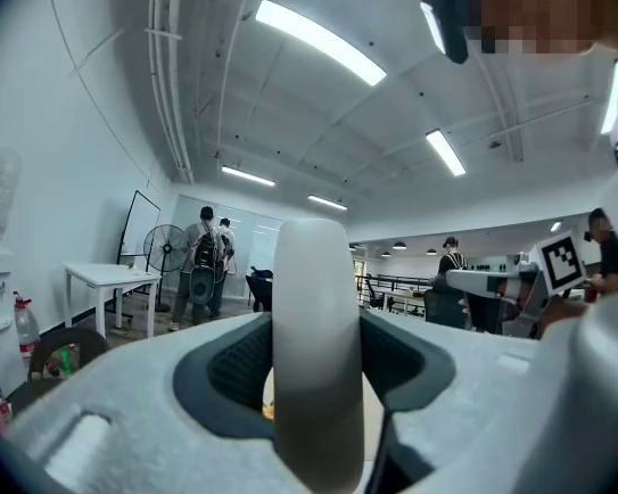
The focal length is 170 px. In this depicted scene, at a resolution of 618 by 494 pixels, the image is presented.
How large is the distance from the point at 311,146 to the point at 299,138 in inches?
12.78

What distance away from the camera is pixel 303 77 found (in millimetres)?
1828

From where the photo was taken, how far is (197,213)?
12.661ft

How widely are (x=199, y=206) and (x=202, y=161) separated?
49.57 inches

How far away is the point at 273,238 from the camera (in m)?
4.890

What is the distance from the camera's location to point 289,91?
2.094 m

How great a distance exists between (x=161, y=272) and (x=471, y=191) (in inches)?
251.55

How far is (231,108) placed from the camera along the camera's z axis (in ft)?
8.045

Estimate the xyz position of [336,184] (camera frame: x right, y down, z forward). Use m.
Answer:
(0.786, -1.791, 4.710)

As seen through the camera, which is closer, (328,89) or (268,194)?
(328,89)

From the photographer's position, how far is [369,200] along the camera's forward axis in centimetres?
550.4

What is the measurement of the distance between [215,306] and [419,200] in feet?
17.521

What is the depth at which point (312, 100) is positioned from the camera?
88.11 inches

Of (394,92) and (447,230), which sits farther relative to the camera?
(447,230)

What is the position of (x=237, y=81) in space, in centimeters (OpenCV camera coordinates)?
(-116.0, -254.1, 187.1)

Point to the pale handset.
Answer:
(316, 319)

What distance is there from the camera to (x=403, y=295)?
2.972 m

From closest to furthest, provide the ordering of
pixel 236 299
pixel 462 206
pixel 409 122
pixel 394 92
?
pixel 394 92 < pixel 409 122 < pixel 462 206 < pixel 236 299
